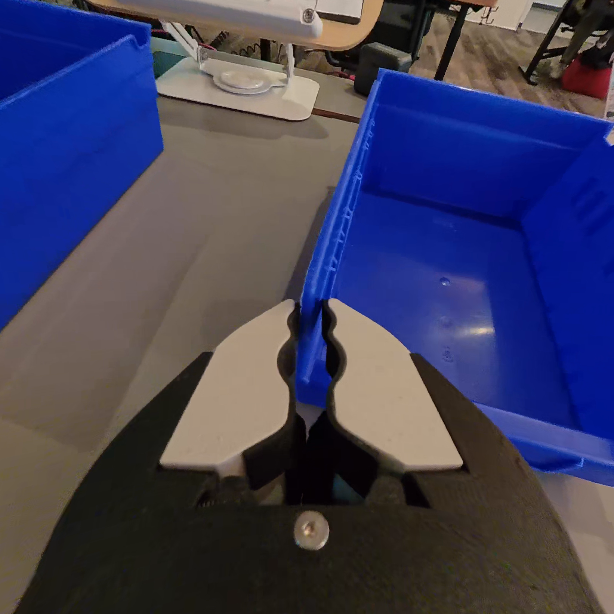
the surface at (189, 51) vs the surface at (416, 176), which is further away

the surface at (189, 51)

Which is farther from the spot the photo was taken from, the surface at (324, 356) or the surface at (434, 269)?

the surface at (434, 269)

Work out how far the surface at (284, 601) is from the camera's viewpoint. Round it. Don't use digits.

four centimetres

Please tell me the depth of the surface at (290, 237) as seen from the camera. Round it. Don't use digits.

twenty-nine centimetres

The surface at (600, 600) — depth? Round it. Don't use digits.

fourteen centimetres

